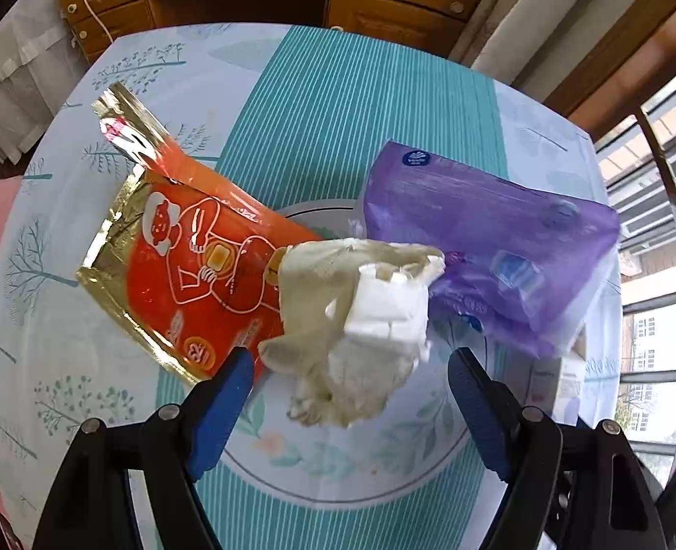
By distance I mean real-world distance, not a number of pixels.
A straight line from the spot at pixel (142, 308) to the spot at pixel (390, 506) would be 20 centimeters long.
The depth at the spot at pixel (214, 272) is 15 centimeters.
The estimated distance from the spot at pixel (376, 227) to the spot at pixel (303, 452) is 14 centimeters.
The direct distance between the spot at pixel (497, 274) and the spot at pixel (214, 272) works out to 15 centimeters.
The camera's distance to the spot at pixel (484, 270) comes out to 15 centimeters.
The spot at pixel (303, 452) sits 16 centimeters from the camera.
